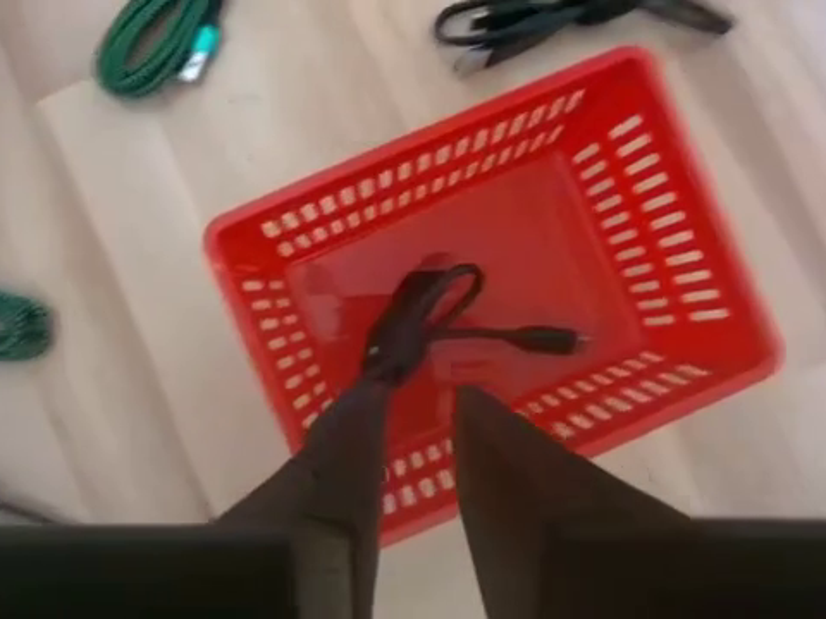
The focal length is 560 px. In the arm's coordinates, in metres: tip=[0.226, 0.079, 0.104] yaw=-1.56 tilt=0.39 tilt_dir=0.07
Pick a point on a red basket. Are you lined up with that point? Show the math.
Red basket: at (548, 189)
Spot straight below the gripper: (405, 370)
Gap right in the picture ≈ 0.059 m
Gap up in the picture ≈ 0.073 m
Picture right, in the arm's axes = (cos(yaw), sin(yaw)) = (cos(-1.56), sin(-1.56)) = (0.011, -1.000)
Picture up, in the arm's axes = (-sin(yaw), cos(yaw)) = (1.000, 0.011)
Move = gap right · picture right + gap up · picture up = 0.059 · (0.011, -1.000) + 0.073 · (1.000, 0.011) = (0.074, -0.058) m
Goal = tip + move = (0.226, 0.079) + (0.074, -0.058) = (0.300, 0.021) m
Distance to move = √(0.074² + (-0.058)²) = 0.094 m
Lined up (within 0.02 m)? 0.094 ≥ 0.02, so no
